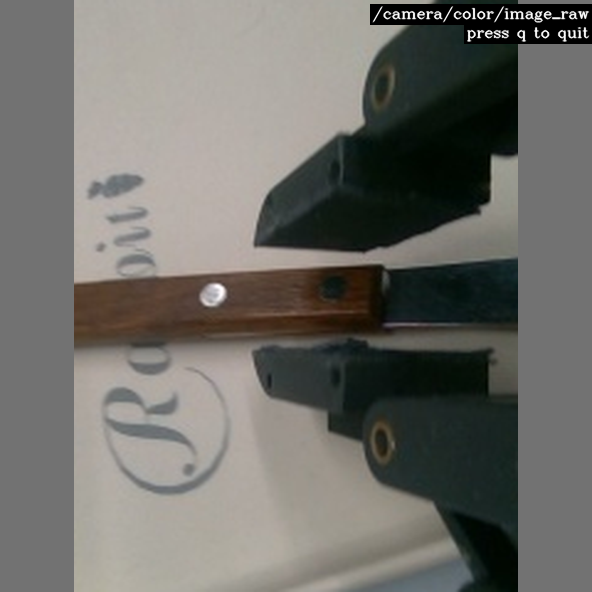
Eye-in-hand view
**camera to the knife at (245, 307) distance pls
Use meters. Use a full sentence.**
The depth of the knife at (245, 307) is 0.107 m.

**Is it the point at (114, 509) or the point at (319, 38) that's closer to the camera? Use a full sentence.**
Between the point at (319, 38) and the point at (114, 509), the nearer to the camera turns out to be the point at (114, 509).

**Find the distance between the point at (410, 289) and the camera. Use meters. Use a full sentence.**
From the viewpoint of this photo, the point at (410, 289) is 0.104 m away.

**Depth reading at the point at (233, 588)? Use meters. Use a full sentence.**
The point at (233, 588) appears at a camera distance of 0.097 m.

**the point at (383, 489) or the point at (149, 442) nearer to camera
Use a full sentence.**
In this photo, of the point at (383, 489) and the point at (149, 442), the one closer to the camera is the point at (383, 489).

